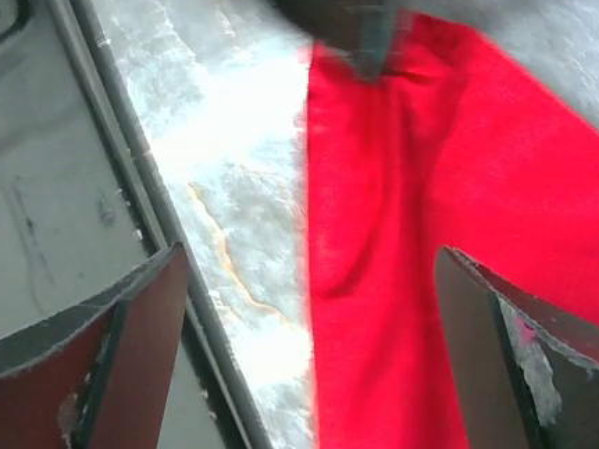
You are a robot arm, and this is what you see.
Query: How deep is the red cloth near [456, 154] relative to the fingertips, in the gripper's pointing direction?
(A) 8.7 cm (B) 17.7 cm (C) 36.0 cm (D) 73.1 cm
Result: A
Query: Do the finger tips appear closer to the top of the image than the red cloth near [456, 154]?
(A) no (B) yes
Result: A
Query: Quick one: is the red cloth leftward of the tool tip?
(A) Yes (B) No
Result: B
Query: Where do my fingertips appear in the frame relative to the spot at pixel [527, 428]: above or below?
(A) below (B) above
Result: B
